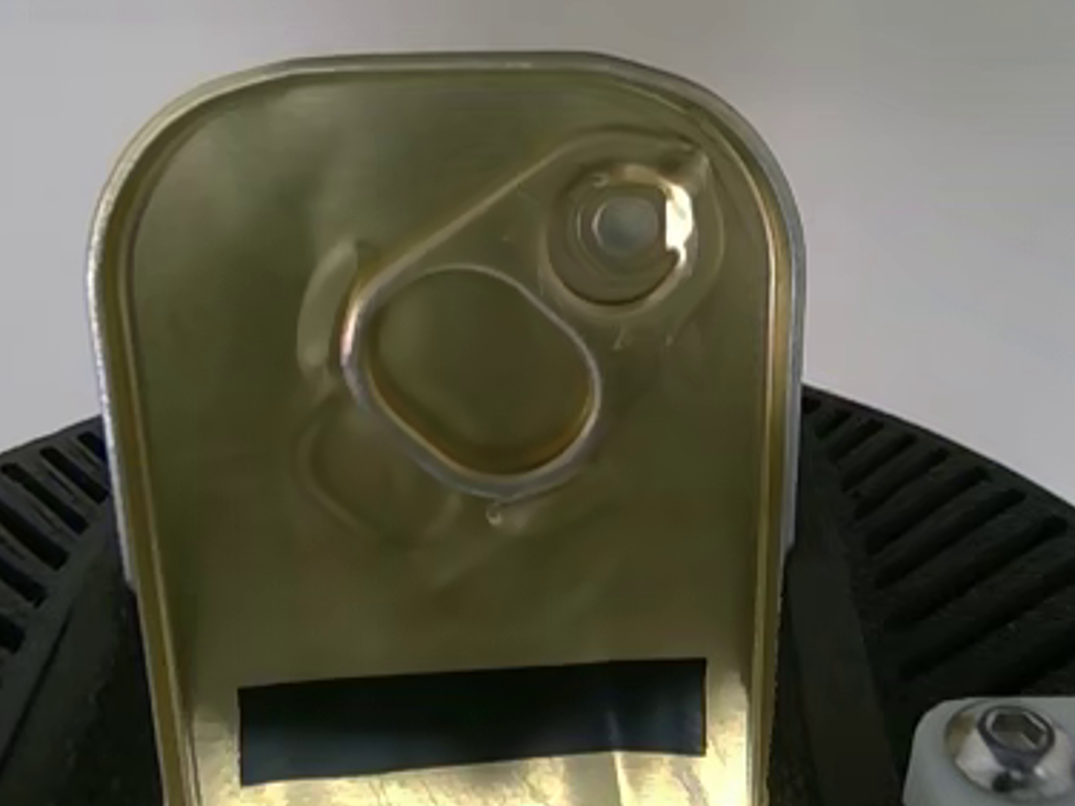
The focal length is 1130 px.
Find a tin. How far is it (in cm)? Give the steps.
Pixel: (464, 550)
Edges: (121, 543), (790, 543)
Apparent size = 790 − 121 = 669 px
Actual size ≈ 5.3 cm
Distance from the camera = focal length × actual size ÷ apparent size = 1130 × 5.3 ÷ 669 = 9.0 cm
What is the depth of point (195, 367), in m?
0.085
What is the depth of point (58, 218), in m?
0.233
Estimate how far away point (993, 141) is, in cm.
20.4
